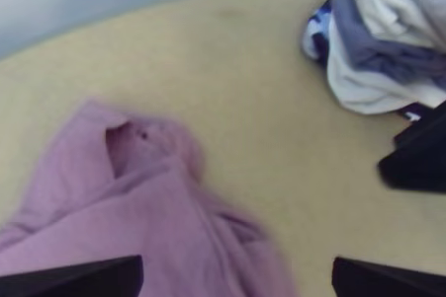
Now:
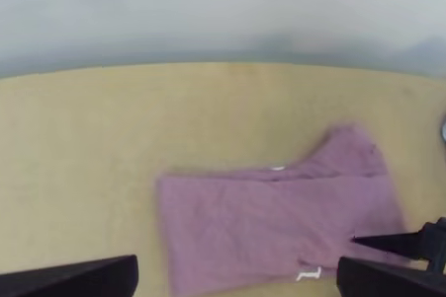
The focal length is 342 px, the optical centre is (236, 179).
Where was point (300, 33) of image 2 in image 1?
[17, 7]
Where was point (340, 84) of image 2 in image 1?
[98, 47]
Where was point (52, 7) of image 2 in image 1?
out of view
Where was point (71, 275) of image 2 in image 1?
on the gripper
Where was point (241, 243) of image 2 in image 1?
out of view
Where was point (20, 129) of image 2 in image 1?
out of view
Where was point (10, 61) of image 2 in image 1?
out of view
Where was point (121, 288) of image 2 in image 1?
on the gripper
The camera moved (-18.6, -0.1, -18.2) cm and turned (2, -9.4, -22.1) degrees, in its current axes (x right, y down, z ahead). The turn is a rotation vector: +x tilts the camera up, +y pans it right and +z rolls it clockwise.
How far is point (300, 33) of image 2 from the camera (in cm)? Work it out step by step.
Match in image 1: (17, 7)
Lens distortion: too large to triangulate
Depth: about 46.3 cm
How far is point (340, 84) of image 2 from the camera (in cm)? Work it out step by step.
Match in image 1: (98, 47)
Lens distortion: too large to triangulate
Depth: about 48.6 cm
